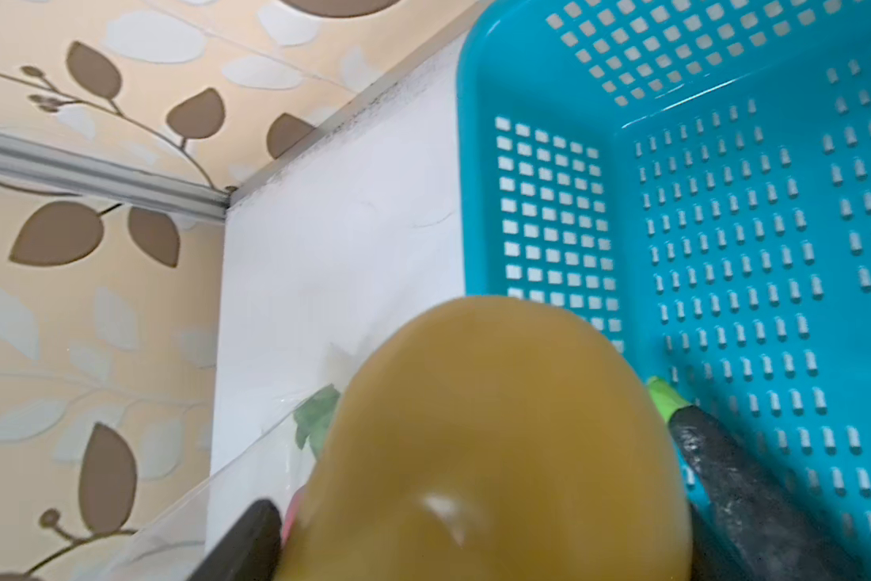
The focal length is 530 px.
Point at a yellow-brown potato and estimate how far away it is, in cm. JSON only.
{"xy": [484, 571], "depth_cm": 6.3}
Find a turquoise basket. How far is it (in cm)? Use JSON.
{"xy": [838, 98], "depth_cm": 25.2}
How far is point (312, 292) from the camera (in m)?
0.534
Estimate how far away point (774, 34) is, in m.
0.260
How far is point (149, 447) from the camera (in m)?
0.638
